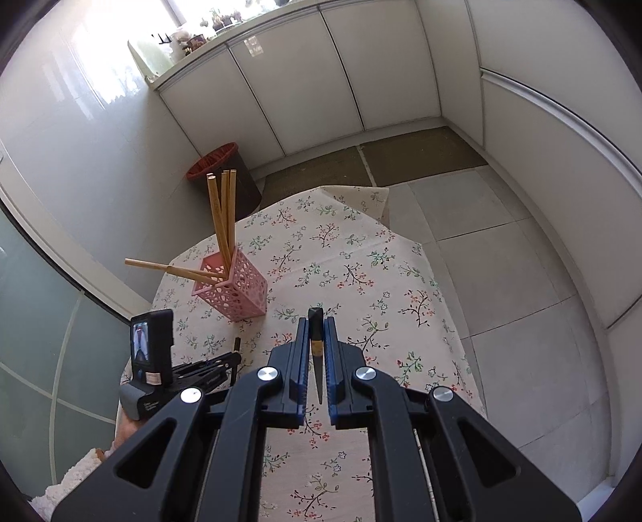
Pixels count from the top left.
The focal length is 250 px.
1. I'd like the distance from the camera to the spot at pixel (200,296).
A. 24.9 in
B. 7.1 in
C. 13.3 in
C. 13.3 in
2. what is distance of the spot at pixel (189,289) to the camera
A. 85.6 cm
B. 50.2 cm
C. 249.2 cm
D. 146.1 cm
B. 50.2 cm
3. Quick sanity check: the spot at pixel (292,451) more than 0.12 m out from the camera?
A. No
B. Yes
B. Yes
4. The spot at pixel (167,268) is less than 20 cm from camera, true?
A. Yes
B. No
B. No
